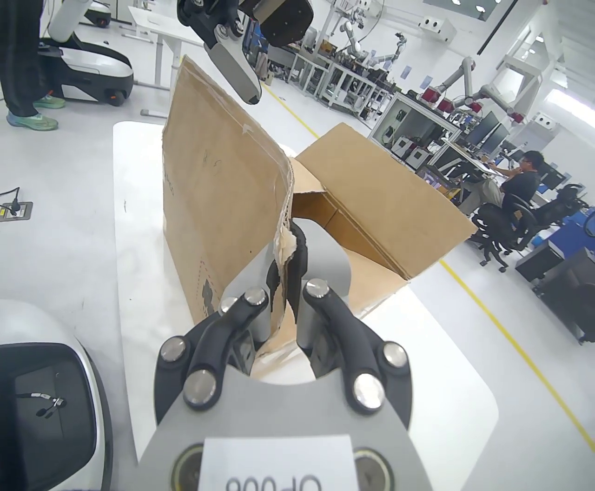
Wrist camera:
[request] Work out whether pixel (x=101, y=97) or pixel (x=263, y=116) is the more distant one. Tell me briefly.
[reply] I'd go with pixel (x=263, y=116).
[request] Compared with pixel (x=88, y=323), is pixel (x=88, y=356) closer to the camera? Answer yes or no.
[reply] Yes.
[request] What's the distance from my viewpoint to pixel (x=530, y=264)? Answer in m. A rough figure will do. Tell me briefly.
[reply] Estimated at 2.55 m.
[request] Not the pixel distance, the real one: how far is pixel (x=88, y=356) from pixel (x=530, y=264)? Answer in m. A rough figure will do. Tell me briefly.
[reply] Roughly 3.98 m in a straight line.
